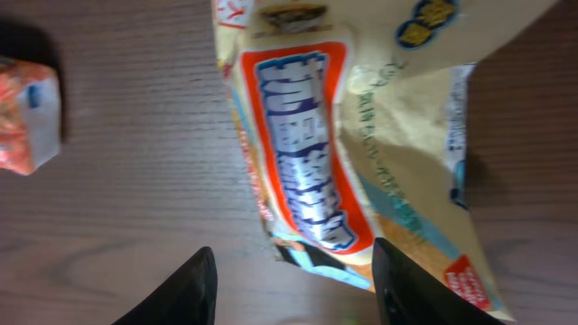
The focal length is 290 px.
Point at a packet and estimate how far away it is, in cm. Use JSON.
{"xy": [29, 80], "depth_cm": 13.5}
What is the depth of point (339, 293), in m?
0.233
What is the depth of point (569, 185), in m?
0.170
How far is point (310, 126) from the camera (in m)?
0.098
